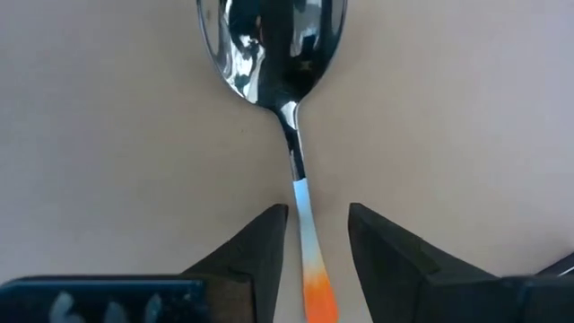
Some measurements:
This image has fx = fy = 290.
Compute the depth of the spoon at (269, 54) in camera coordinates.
I'd estimate 8.9 centimeters.
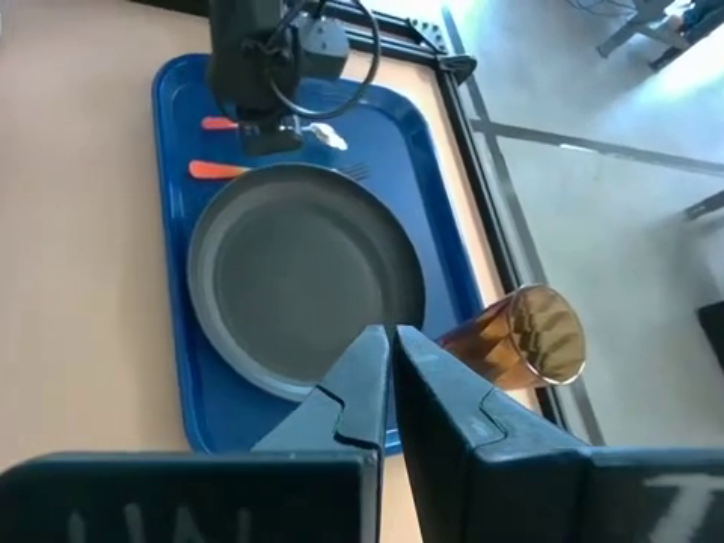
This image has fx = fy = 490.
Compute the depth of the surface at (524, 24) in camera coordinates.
I'd estimate 311.5 centimeters.
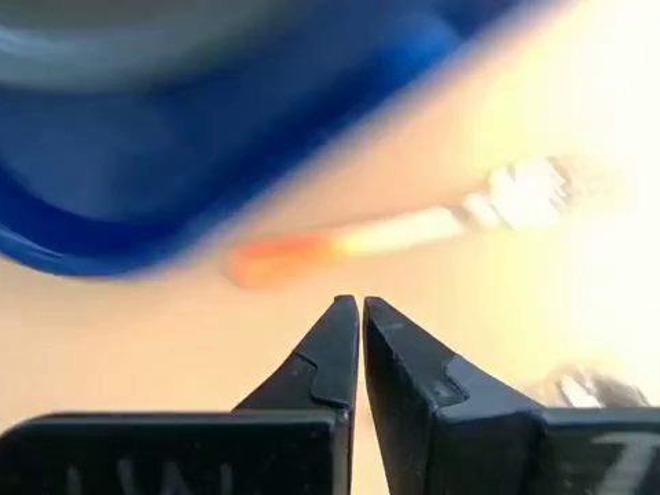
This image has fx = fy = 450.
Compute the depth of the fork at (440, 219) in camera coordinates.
I'd estimate 23.8 centimeters.
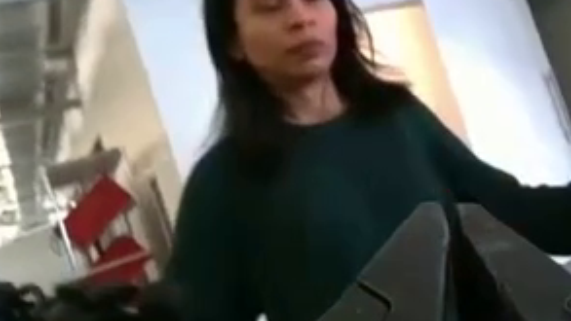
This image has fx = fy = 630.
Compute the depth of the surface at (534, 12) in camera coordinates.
I'd estimate 391.4 centimeters.
